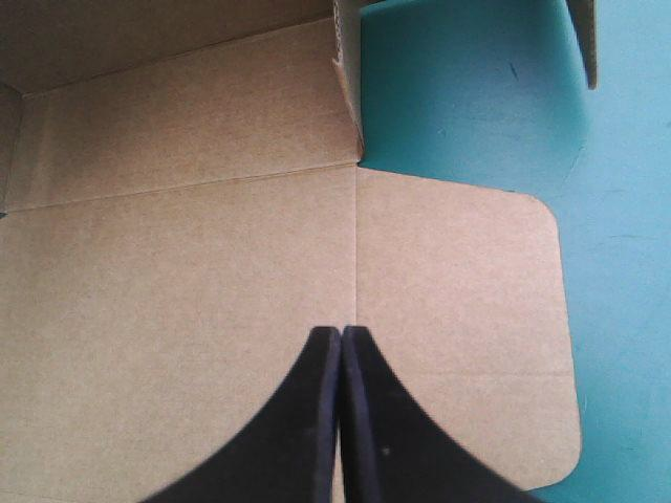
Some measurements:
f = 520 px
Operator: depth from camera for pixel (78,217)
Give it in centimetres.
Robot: 35.6 cm
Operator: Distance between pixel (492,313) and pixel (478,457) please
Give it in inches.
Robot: 2.5 in
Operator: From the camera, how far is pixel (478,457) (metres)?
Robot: 0.228 m
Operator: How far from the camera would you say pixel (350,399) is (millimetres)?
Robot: 89 mm
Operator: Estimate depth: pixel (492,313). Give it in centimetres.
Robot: 24.3 cm
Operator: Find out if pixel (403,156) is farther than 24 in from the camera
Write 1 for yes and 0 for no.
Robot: 0
